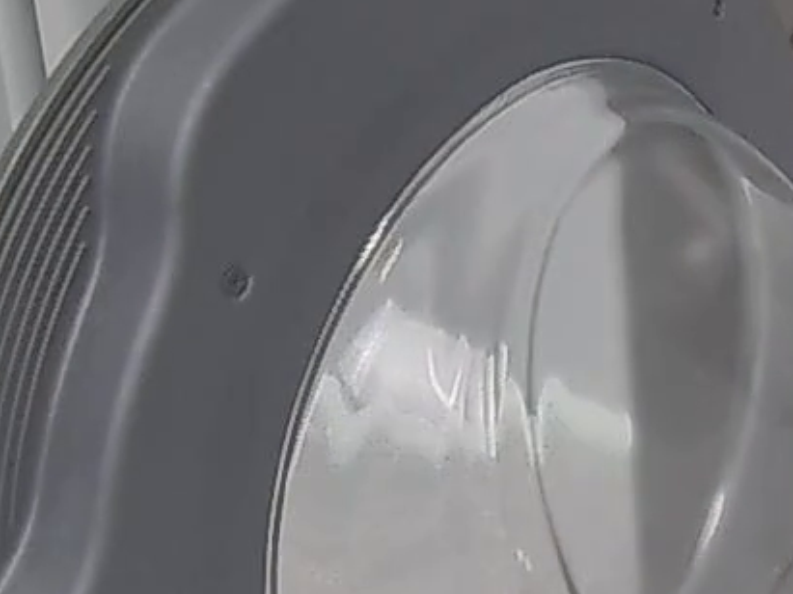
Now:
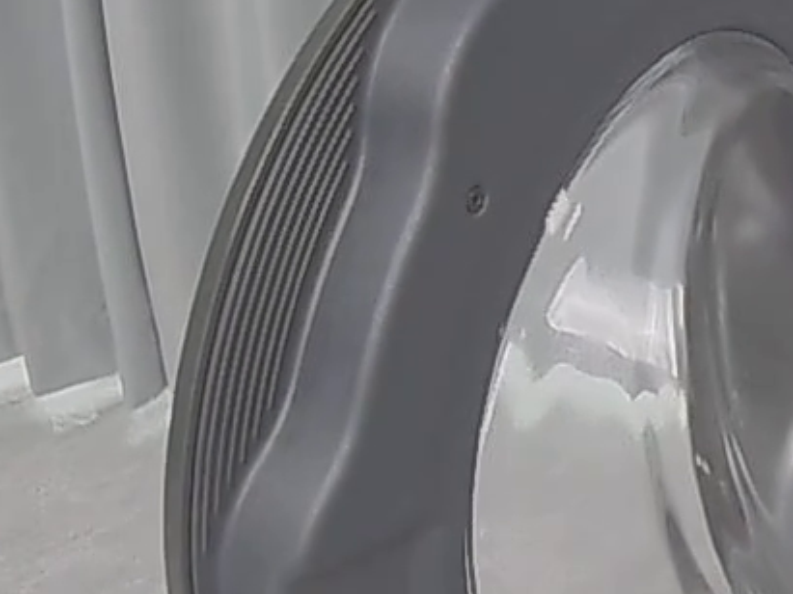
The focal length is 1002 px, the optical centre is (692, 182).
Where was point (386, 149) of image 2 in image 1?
[125, 220]
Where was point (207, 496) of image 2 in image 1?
out of view
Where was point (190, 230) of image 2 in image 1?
hidden
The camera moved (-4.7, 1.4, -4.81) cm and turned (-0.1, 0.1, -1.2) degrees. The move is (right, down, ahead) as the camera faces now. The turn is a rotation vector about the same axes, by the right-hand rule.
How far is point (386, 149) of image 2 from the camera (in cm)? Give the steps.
Same point in image 1: (125, 220)
Lens distortion: too large to triangulate
Depth by eye ≈ 25.5 cm
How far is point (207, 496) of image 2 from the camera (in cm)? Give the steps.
Same point in image 1: out of view, so can't triangulate
Depth by eye ≈ 23.3 cm
